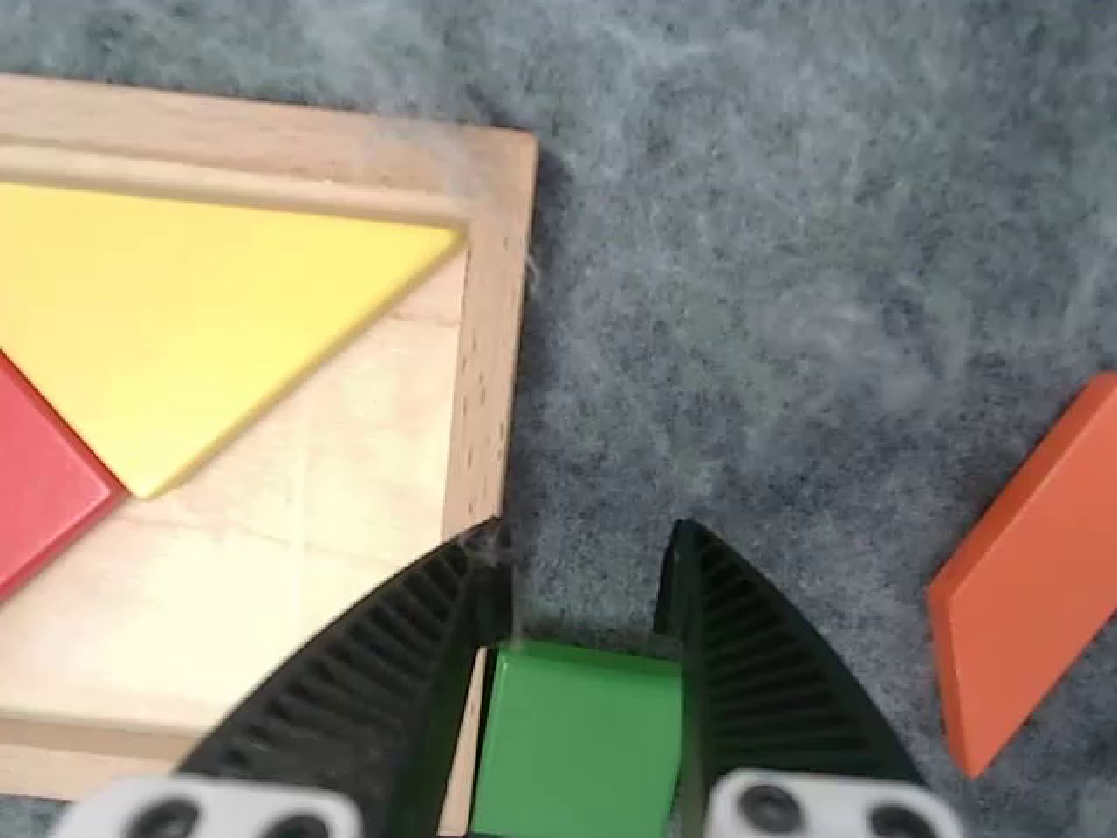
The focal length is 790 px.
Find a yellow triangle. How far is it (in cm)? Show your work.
Pixel: (194, 297)
Opposite edges: (204, 459), (231, 204)
Span in the image = sqrt((231 - 204)^2 + (459 - 204)^2) = 256 px
Real span ≈ 4.3 cm
Depth = focal length * real span / span in the image = 790 * 4.3 / 256 = 13.3 cm
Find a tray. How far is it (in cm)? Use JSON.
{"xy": [498, 315], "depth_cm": 13.0}
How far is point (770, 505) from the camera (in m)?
0.143
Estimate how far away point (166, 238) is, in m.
0.128
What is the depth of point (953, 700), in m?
0.140
